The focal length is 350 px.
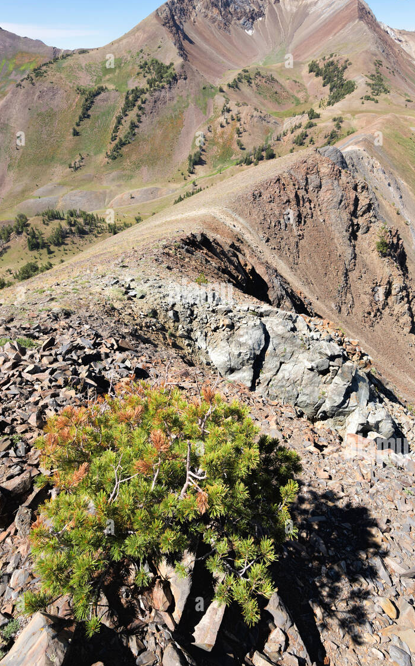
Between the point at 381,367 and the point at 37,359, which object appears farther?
the point at 381,367

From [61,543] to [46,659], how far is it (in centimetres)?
125

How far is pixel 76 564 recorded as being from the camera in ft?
15.8

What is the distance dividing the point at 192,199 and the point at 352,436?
143ft

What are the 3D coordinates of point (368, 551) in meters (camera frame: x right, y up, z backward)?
(5.09, -6.86, -11.32)

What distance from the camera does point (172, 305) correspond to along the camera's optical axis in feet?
61.9

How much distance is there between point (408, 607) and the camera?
9.95 metres

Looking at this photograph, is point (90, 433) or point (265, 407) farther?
point (265, 407)

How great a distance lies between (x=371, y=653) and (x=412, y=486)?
706 cm

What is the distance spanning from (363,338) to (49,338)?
3329cm

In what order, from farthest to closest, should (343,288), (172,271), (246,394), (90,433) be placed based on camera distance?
1. (343,288)
2. (172,271)
3. (246,394)
4. (90,433)

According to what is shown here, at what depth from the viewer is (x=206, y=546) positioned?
698cm

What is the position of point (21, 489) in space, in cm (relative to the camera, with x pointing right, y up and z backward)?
(-394, -330, -737)

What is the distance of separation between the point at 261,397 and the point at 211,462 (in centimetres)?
1146

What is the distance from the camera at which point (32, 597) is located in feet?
16.0

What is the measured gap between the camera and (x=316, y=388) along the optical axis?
17.3 meters

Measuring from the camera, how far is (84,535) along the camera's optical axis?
5.04m

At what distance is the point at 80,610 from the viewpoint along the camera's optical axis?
4868 mm

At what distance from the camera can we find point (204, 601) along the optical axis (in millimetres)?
6882

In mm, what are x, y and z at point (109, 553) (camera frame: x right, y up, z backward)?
(-1522, -3396, -5450)

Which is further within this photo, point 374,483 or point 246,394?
point 246,394

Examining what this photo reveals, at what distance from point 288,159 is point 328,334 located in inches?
1379

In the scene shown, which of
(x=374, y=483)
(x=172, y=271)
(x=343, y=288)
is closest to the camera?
(x=374, y=483)
